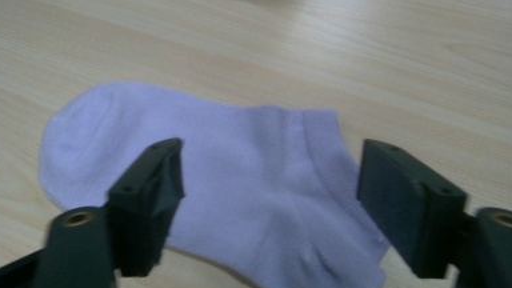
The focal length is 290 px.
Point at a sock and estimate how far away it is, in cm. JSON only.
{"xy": [272, 219], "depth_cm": 14.3}
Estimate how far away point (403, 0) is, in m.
0.21
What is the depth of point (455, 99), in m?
0.17
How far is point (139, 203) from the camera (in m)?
0.06
